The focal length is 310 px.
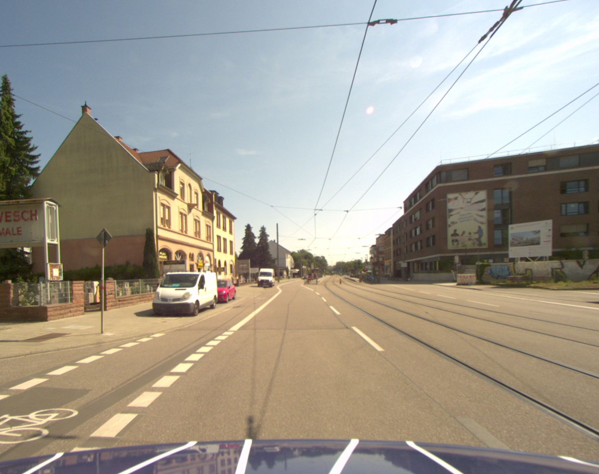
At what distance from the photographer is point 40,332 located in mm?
8368

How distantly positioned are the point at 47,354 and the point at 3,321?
5859 millimetres

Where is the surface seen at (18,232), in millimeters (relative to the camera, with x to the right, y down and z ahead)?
(-10937, -272, 10693)

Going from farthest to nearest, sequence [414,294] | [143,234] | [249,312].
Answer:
[143,234] → [414,294] → [249,312]

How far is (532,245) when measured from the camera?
3129 cm

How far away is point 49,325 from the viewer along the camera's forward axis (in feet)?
31.2

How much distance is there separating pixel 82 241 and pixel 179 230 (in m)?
8.69

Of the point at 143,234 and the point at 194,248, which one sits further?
the point at 194,248

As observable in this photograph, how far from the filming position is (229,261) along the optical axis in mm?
48558

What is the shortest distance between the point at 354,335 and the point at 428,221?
5489cm

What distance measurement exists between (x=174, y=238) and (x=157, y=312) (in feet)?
58.6

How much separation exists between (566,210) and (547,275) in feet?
80.1

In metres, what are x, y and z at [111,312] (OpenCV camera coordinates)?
(-8.96, 3.47, 13.26)

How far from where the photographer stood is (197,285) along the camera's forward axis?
1305cm

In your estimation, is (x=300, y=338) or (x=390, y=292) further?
(x=390, y=292)

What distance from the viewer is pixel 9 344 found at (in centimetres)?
684

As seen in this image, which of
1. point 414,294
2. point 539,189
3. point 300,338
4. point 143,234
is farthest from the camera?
point 539,189

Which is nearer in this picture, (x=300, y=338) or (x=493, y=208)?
(x=300, y=338)

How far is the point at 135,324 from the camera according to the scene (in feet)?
34.6

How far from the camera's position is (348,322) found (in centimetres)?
1065

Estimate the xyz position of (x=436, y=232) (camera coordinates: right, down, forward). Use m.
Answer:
(20.72, -0.28, 54.58)

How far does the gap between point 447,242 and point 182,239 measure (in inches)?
1562

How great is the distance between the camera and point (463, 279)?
35.7 m
